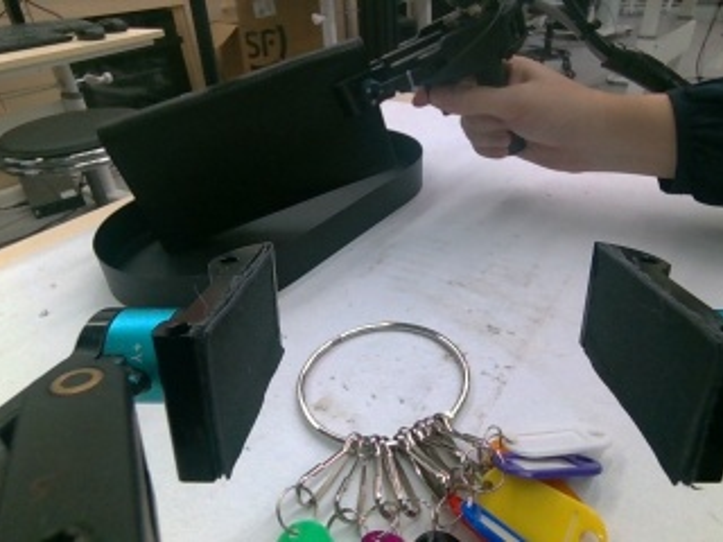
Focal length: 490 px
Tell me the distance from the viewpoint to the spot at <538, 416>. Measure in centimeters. 22.4 cm
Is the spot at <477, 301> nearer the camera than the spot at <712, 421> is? Nope
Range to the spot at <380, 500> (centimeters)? 18.9 cm
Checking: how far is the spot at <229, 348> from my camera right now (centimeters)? 8.0 cm
